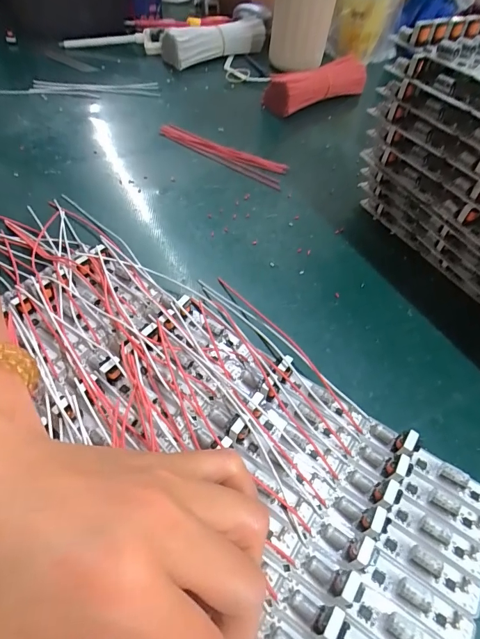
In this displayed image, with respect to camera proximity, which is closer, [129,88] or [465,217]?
[465,217]

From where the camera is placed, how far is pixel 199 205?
32.6cm

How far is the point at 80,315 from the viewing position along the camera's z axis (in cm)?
24.2

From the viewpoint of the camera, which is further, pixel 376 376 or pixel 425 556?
pixel 376 376

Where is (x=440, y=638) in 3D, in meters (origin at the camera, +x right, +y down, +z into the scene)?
(0.081, 0.129, 0.158)

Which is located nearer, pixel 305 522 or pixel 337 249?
pixel 305 522

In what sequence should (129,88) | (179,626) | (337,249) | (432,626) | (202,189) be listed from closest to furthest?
(179,626) < (432,626) < (337,249) < (202,189) < (129,88)

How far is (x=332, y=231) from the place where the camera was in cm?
31.5

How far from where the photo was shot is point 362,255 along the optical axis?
0.983 feet

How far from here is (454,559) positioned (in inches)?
6.92

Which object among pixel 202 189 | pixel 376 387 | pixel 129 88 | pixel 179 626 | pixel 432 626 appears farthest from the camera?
pixel 129 88

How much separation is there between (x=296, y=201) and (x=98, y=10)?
480mm

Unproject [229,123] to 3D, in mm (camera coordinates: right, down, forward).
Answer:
(-13, -261, 517)

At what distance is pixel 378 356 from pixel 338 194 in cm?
16.7

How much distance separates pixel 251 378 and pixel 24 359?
0.12m

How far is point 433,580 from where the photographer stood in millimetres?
170

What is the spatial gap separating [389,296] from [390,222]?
83 mm

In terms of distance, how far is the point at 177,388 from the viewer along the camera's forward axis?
0.21 m

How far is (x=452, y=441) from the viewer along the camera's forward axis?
0.699 feet

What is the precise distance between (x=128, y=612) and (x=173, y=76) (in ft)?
1.79

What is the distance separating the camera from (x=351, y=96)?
443 mm

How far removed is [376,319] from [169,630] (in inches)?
8.21

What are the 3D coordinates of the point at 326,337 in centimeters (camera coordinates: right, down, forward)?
(5.6, 1.1, 24.9)
